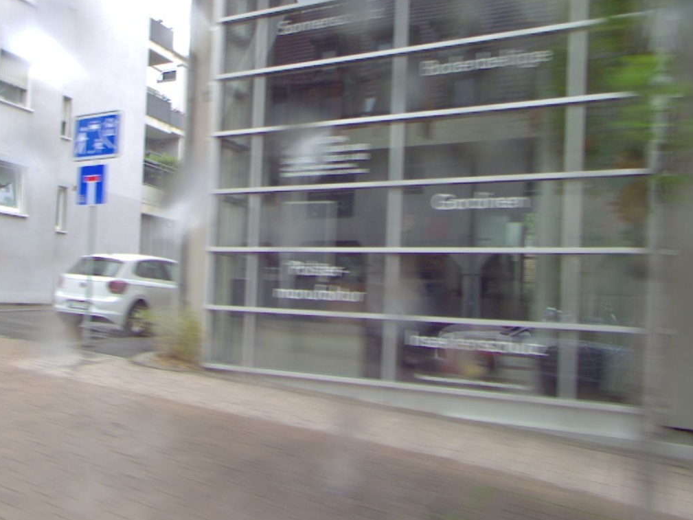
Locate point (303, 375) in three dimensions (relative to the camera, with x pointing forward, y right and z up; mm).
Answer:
(7947, -530, -1308)

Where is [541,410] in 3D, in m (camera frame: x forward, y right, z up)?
(7.13, 1.89, -1.45)

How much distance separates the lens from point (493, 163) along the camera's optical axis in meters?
11.2

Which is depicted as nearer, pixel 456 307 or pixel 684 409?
pixel 684 409

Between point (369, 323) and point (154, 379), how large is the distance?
8.69 feet

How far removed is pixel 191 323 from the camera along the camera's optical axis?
28.8 ft

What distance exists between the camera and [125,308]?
11.4 meters

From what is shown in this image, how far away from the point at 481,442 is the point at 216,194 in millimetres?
4313

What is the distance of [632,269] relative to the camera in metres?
9.11

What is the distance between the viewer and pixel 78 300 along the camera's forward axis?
11.5 m

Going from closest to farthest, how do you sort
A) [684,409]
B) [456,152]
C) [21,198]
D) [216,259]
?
1. [684,409]
2. [216,259]
3. [456,152]
4. [21,198]

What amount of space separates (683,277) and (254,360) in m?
4.61

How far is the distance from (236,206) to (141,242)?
1554cm

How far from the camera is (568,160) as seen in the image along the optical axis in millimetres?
7571

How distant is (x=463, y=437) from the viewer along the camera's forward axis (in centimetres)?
654

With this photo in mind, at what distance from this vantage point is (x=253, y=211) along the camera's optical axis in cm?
948

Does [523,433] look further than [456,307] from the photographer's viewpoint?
No

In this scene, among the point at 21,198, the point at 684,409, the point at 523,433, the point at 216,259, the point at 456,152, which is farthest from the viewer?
the point at 21,198

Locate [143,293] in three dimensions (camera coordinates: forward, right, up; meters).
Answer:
(11.89, -3.68, -0.58)

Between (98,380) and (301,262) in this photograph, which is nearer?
(98,380)

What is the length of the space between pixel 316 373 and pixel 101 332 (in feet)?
17.7

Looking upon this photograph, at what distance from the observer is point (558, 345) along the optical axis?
364 inches

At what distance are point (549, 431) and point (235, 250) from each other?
14.9 ft
